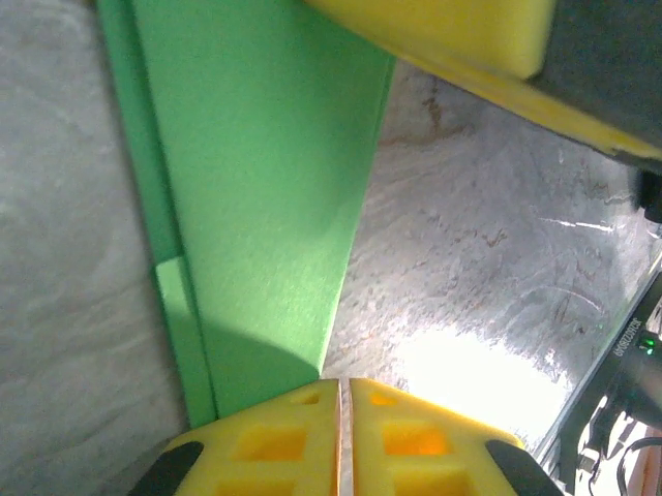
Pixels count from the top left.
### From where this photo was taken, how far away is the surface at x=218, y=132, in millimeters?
63mm

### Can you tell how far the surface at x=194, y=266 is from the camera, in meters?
0.065m

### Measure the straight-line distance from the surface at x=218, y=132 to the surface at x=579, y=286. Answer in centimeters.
20.2cm

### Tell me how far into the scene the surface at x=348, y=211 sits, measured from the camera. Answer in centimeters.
8.5cm

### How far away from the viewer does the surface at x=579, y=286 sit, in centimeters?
20.3cm

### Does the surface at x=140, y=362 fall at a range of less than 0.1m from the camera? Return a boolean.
True

